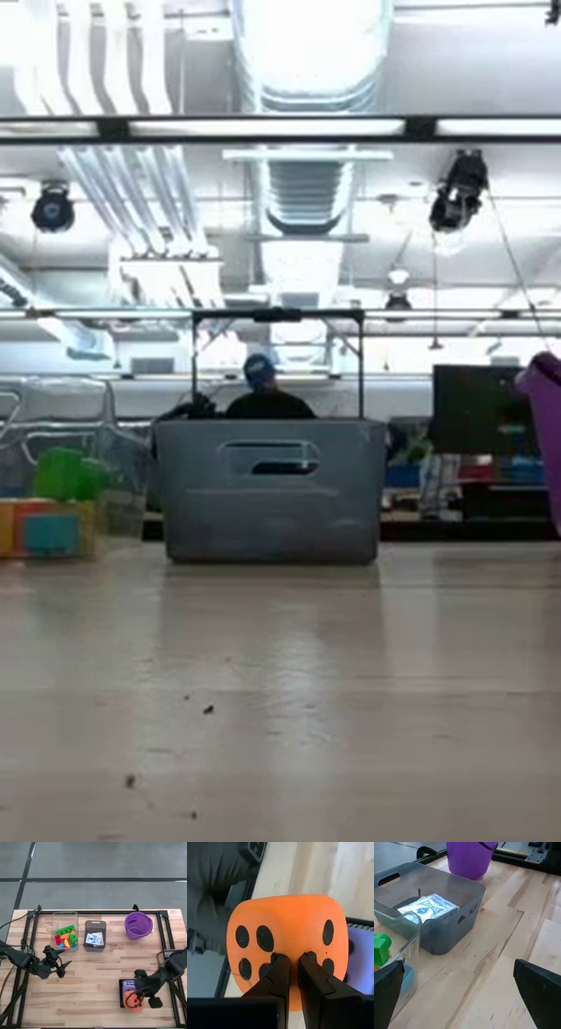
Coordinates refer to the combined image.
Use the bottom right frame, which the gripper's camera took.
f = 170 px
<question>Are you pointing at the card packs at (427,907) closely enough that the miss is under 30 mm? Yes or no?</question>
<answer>no</answer>
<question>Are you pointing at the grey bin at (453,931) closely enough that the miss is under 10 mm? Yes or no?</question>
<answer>no</answer>
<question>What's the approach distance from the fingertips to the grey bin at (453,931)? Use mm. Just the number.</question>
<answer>150</answer>
